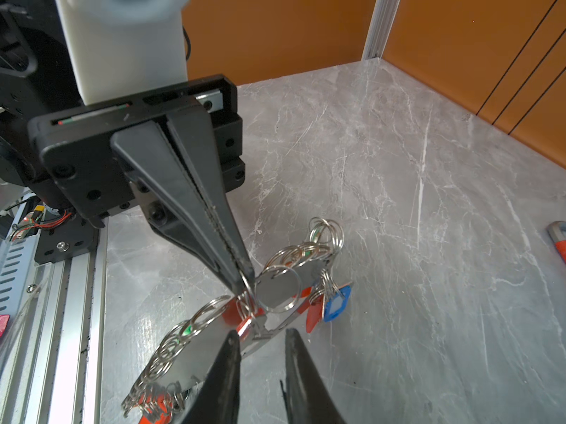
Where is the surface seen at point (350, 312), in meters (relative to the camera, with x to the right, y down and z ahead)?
(0.072, 0.102, 0.272)

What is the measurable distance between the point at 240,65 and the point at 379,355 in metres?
0.621

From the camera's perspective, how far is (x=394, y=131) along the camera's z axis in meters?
0.479

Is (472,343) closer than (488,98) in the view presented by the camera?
Yes

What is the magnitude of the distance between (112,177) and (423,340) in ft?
0.999

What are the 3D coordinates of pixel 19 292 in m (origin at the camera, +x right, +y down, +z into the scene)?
(-0.309, 0.088, 0.255)

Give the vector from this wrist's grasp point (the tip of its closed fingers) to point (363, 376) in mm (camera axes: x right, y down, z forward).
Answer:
(84, 98, 143)

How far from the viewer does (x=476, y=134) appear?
48.2 cm

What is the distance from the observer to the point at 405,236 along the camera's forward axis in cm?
33.5

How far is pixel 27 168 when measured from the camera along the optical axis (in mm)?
238

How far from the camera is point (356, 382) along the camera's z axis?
235 mm

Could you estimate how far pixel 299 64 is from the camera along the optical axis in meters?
0.663

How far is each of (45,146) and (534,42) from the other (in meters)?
0.689

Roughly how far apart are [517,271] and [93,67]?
442 millimetres

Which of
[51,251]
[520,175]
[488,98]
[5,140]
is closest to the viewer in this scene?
[5,140]

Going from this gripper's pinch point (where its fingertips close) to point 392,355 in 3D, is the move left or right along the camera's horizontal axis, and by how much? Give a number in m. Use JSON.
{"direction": "right", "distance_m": 0.116}

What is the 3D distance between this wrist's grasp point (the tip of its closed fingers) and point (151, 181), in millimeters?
75

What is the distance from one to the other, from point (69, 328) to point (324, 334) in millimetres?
273

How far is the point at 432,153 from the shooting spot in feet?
1.450

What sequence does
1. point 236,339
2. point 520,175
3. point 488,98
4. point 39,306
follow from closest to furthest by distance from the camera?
point 236,339
point 39,306
point 520,175
point 488,98

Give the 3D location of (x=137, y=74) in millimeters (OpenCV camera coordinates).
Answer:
(-72, -64, 110)

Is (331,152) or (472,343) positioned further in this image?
(331,152)

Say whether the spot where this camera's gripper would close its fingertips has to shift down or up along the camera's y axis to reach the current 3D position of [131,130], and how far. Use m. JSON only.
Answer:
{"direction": "up", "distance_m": 0.082}

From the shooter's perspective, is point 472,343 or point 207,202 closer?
point 207,202

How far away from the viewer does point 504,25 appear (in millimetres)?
472

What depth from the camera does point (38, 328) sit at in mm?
237

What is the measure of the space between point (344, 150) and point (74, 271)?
1.434 ft
